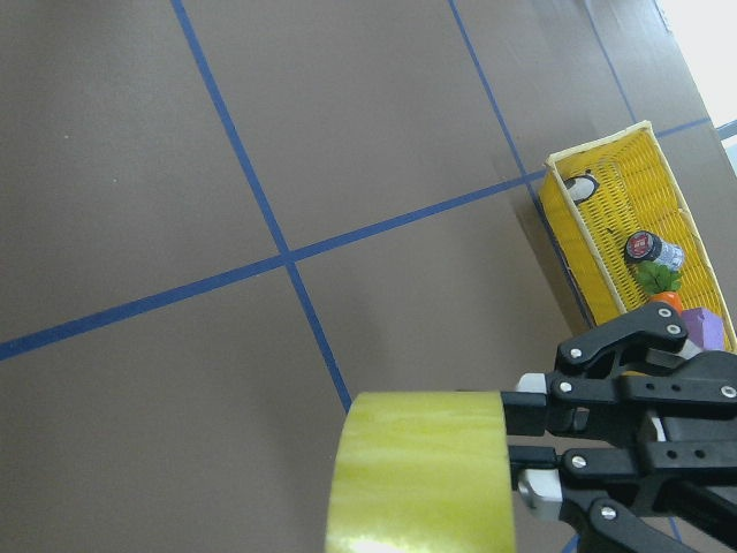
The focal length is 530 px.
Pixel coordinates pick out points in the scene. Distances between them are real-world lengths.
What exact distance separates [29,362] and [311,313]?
212 millimetres

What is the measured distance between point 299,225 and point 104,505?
0.265m

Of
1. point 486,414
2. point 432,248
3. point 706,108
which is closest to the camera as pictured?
point 486,414

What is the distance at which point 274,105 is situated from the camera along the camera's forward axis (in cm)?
50.5

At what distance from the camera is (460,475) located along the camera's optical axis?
15.5 centimetres

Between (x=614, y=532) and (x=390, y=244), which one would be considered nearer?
(x=614, y=532)

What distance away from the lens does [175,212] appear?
421 millimetres

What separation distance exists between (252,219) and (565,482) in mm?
341

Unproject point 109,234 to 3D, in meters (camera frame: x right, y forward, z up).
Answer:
(-0.188, 0.388, 0.032)

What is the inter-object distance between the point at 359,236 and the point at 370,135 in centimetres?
12.1

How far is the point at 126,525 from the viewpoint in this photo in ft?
1.136

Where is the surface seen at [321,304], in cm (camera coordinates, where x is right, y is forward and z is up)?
(-4.2, 47.9, -2.3)

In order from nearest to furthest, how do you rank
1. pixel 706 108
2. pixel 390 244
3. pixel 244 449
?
pixel 244 449
pixel 390 244
pixel 706 108

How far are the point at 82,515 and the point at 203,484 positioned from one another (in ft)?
0.254

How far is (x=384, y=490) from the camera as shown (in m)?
0.154

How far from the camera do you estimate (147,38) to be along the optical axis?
0.446 meters

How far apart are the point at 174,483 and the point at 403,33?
54.8 centimetres

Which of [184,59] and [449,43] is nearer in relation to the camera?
[184,59]

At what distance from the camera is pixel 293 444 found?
0.428 m

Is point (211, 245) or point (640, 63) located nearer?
point (211, 245)

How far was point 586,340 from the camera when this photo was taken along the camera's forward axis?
9.26 inches

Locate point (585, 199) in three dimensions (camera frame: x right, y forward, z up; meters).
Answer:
(0.289, 0.713, 0.105)

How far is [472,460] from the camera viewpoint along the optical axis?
0.514 feet
